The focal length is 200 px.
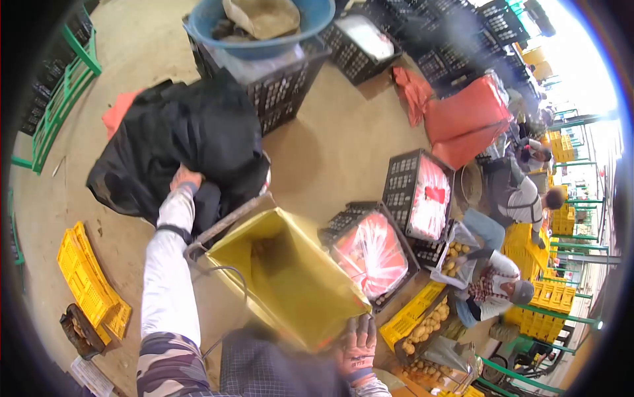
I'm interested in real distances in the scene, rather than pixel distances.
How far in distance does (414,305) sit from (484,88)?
5.315 ft

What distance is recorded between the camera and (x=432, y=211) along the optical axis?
105.1cm

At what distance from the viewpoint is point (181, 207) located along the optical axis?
0.367 m

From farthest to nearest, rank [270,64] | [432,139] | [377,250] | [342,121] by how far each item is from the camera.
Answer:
[432,139], [342,121], [377,250], [270,64]

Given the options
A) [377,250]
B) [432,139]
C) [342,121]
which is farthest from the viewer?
[432,139]

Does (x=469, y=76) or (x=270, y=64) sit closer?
(x=270, y=64)

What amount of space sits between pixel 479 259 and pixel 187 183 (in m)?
1.859

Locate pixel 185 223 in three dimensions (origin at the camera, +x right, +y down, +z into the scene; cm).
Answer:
(-28.1, 4.4, 35.4)

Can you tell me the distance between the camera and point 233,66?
47.1 cm

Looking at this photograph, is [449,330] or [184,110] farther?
[449,330]

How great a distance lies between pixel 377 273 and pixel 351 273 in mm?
143

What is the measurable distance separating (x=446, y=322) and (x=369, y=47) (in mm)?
2174

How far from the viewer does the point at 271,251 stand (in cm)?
94.5

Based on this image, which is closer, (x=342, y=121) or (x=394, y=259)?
(x=394, y=259)

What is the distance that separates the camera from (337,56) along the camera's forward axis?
109.0 cm

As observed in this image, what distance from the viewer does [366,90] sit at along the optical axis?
1238 mm

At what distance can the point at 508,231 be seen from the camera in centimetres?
171.2

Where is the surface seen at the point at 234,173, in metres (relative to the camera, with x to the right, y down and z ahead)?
(-0.224, -0.076, 0.490)

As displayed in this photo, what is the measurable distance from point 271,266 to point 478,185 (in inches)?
72.22

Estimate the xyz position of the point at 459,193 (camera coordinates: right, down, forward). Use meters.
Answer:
(1.219, -0.084, 1.494)

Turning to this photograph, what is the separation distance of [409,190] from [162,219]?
1082 mm

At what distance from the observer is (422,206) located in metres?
1.033

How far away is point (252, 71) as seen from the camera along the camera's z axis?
1.563ft
